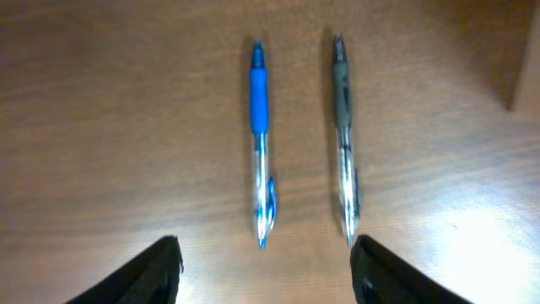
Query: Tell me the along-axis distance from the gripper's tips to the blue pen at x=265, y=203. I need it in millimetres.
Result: Approximately 93 millimeters
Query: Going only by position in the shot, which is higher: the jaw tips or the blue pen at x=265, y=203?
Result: The blue pen at x=265, y=203
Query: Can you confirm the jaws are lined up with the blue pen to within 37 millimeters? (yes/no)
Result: No
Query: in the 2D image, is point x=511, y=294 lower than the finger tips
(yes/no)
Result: Yes
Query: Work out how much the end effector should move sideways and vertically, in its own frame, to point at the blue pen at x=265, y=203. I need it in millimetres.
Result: Left: 3 millimeters, then down: 50 millimeters
